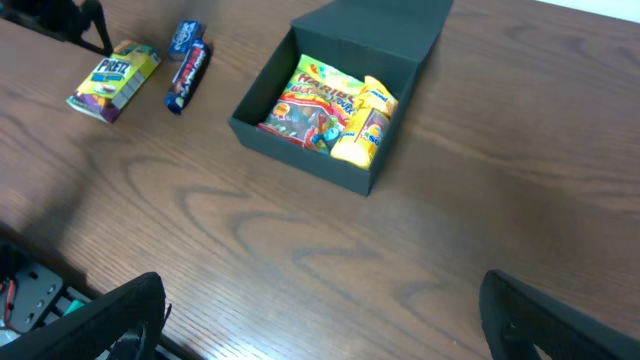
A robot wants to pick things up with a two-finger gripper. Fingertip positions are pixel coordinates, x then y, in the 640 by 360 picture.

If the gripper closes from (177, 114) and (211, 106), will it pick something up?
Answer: No

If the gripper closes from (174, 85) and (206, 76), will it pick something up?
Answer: Yes

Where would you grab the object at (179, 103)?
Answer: [[166, 59], [209, 65]]

